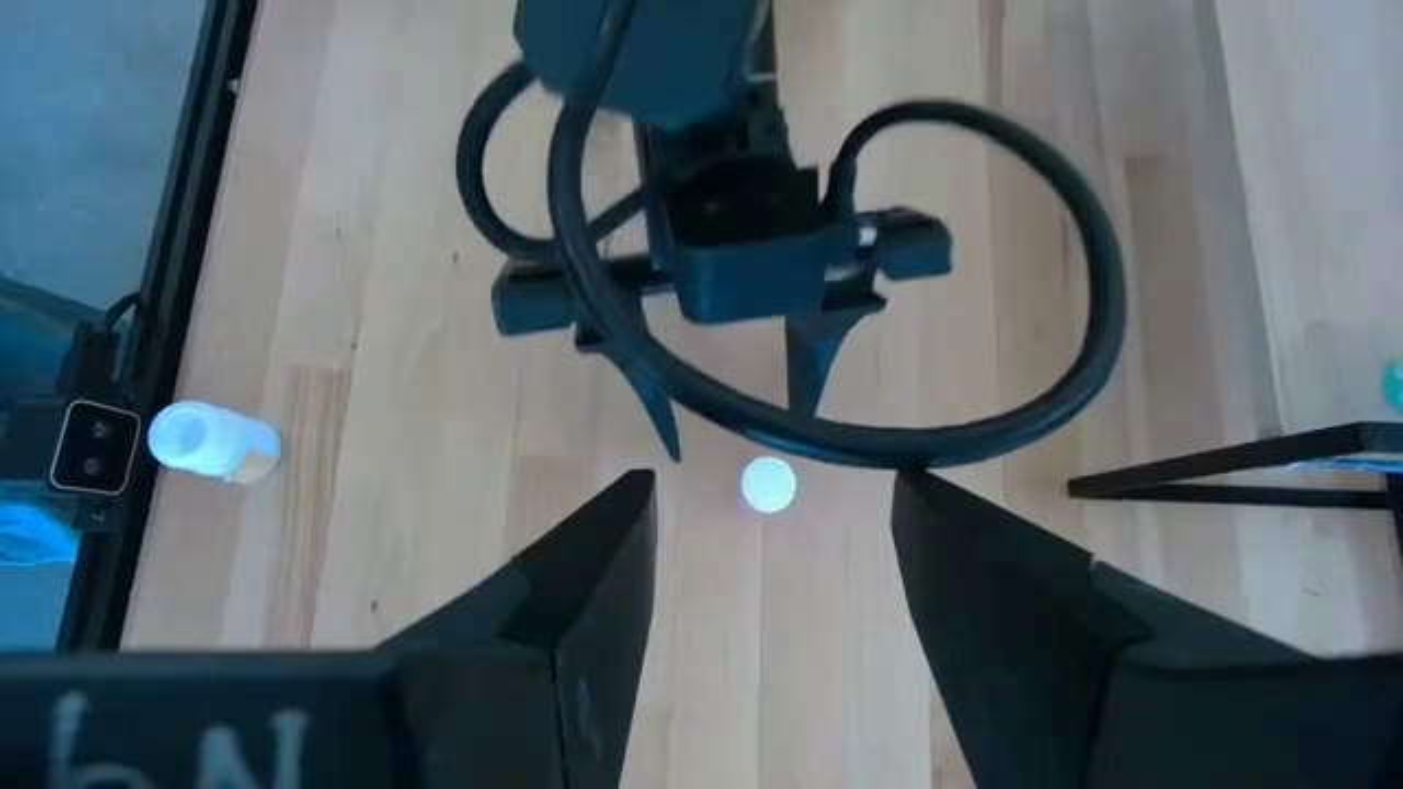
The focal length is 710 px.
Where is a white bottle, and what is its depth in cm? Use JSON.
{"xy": [211, 441], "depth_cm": 33.3}
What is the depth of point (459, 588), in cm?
38.0
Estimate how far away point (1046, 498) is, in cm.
41.3
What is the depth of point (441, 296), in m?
0.415
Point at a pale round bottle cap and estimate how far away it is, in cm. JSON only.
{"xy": [768, 478], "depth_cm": 34.2}
